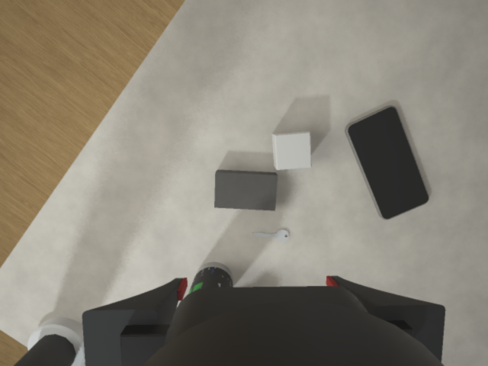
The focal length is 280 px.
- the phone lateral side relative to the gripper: right
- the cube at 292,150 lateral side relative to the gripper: right
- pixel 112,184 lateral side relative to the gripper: left
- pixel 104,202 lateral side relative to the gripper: left
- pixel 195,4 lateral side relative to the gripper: left
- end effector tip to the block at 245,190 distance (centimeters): 23
